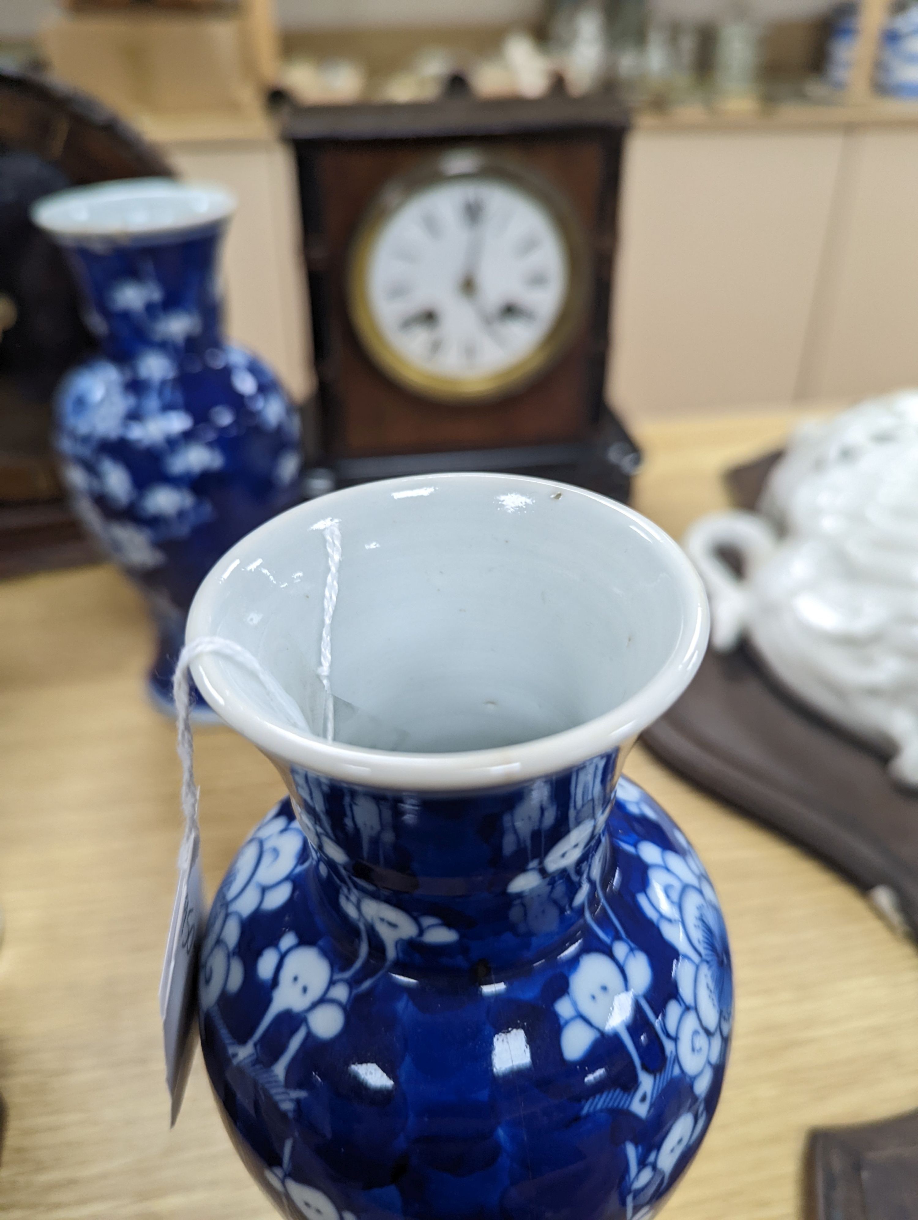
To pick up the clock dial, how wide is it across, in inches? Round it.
Somewhere near 5 inches.

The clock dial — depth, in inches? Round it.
It's 33 inches away.

